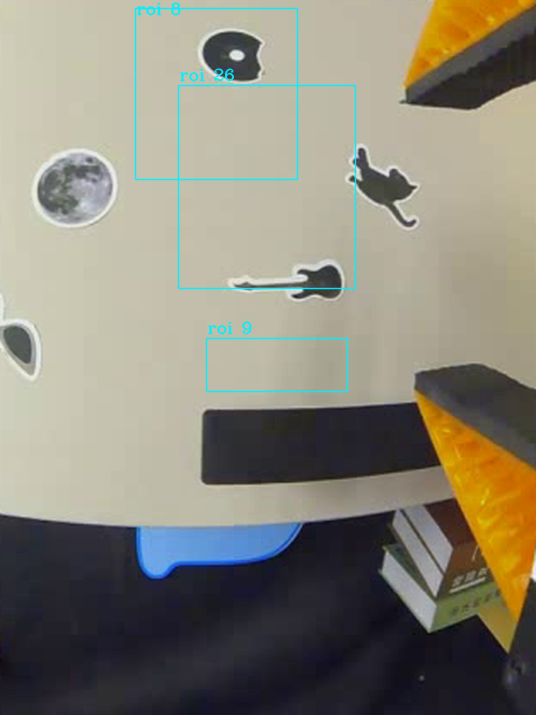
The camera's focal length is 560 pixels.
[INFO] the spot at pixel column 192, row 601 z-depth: 29.1 inches
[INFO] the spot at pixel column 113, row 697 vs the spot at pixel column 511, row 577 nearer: The spot at pixel column 511, row 577
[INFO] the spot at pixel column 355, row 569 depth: 31.2 inches
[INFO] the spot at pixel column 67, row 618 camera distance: 27.6 inches
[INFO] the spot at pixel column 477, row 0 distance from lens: 3.7 inches
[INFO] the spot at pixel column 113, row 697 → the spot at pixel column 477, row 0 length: 36.1 inches
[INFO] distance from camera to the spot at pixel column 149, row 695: 28.7 inches
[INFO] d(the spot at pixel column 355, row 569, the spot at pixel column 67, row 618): 18.8 inches
